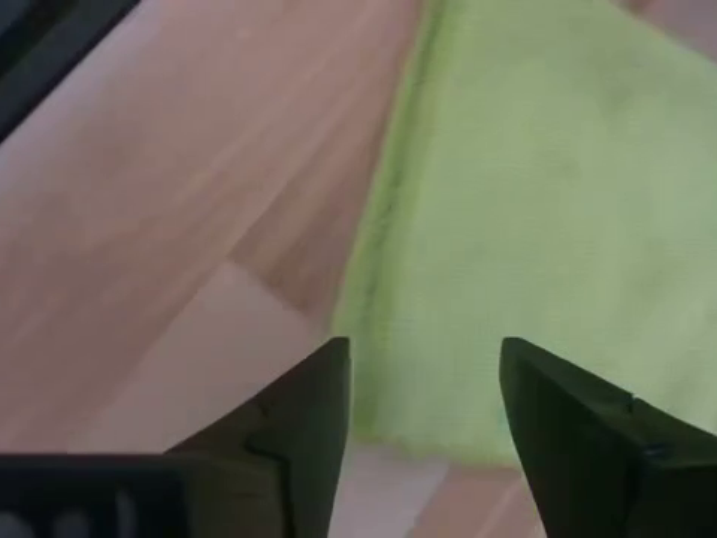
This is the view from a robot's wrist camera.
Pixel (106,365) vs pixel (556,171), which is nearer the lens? Pixel (106,365)
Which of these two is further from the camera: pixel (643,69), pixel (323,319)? Pixel (643,69)
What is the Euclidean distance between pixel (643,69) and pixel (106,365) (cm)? 18.2 centimetres
